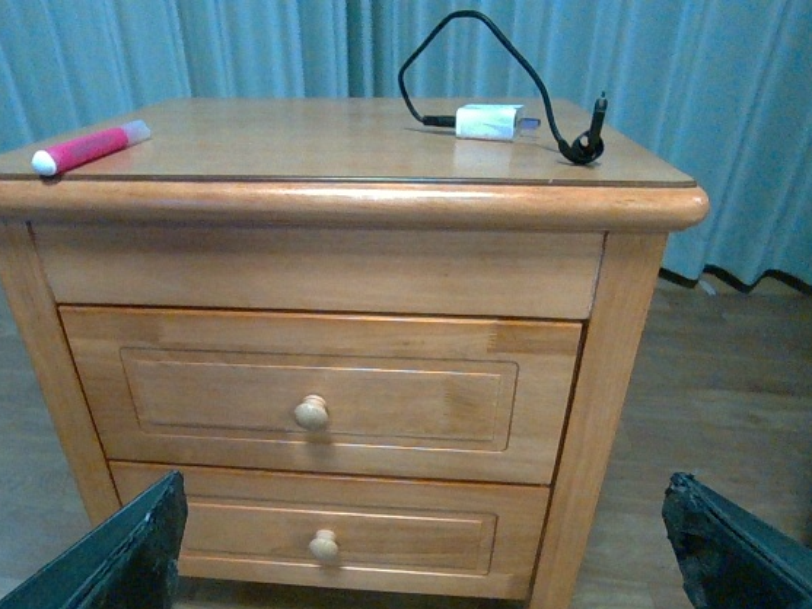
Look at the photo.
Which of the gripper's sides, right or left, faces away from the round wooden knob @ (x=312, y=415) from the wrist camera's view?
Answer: right
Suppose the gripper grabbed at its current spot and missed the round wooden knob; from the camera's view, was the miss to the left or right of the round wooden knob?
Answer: right
